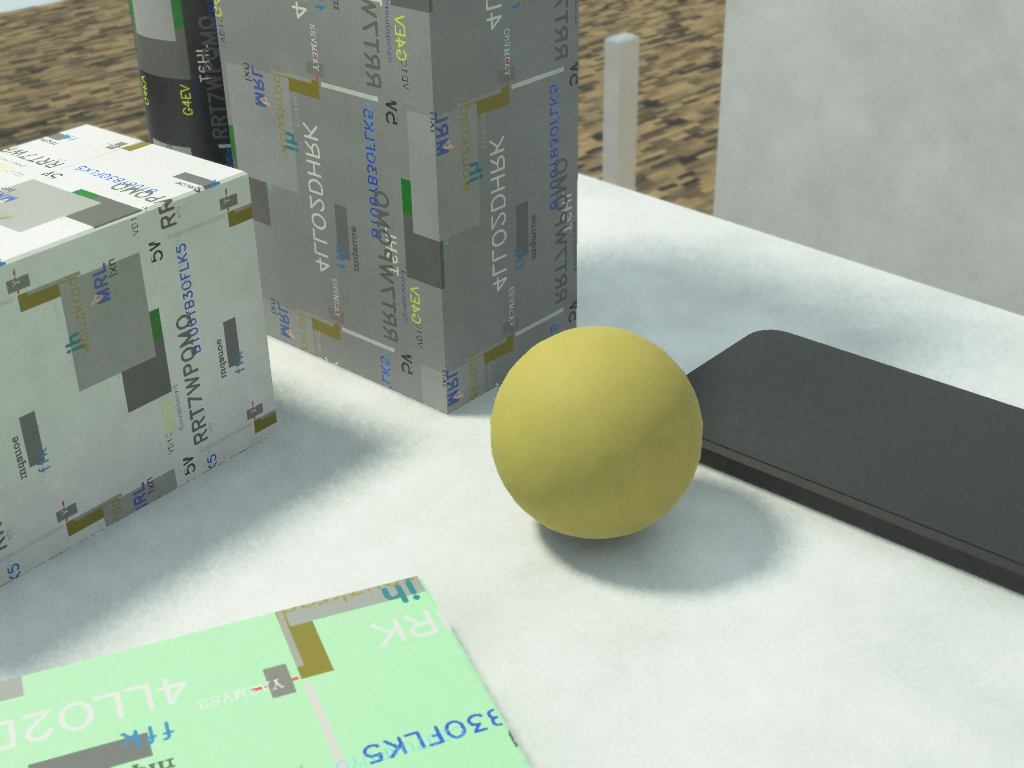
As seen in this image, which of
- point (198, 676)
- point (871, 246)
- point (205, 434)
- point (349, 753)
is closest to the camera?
point (349, 753)

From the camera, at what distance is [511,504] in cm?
36.6

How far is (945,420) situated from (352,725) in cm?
20.1

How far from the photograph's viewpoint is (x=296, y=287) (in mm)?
435

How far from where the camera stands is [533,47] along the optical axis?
0.386m

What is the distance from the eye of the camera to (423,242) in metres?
0.386

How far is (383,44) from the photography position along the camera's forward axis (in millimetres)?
366

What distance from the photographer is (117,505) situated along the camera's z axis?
0.359 metres

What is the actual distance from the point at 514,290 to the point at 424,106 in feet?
0.237

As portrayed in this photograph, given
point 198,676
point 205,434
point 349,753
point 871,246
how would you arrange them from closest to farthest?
point 349,753, point 198,676, point 205,434, point 871,246

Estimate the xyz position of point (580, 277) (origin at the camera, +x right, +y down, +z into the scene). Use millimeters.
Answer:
(25, -39, 495)

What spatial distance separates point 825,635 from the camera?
12.46 inches

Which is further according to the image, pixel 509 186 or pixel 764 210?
pixel 764 210

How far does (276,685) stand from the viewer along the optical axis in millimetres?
284

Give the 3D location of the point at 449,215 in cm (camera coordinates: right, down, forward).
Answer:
(-1.8, -4.7, 38.1)

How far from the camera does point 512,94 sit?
0.385m

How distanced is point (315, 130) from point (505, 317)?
8.0 centimetres

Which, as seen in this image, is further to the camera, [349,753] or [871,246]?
[871,246]

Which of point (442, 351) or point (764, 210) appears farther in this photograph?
point (764, 210)

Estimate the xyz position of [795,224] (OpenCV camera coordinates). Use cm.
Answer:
(18.7, -10.5, 89.2)

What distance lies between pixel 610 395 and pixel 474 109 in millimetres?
101

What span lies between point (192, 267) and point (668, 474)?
0.136 metres

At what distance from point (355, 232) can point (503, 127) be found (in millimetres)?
56
